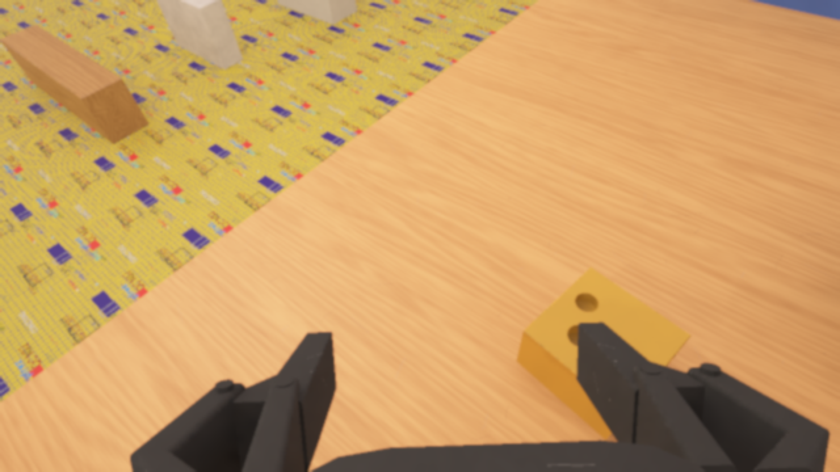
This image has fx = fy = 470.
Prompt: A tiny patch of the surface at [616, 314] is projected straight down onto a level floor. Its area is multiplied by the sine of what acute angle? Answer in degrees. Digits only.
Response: 90

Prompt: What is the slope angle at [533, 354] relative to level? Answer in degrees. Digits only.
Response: 90

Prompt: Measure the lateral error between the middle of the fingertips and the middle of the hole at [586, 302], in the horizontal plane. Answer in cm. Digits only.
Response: 10.3

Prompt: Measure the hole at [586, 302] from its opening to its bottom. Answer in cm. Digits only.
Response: 0.7

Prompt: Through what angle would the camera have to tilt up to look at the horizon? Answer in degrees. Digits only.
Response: 50

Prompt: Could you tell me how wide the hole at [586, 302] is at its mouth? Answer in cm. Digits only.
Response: 1.3

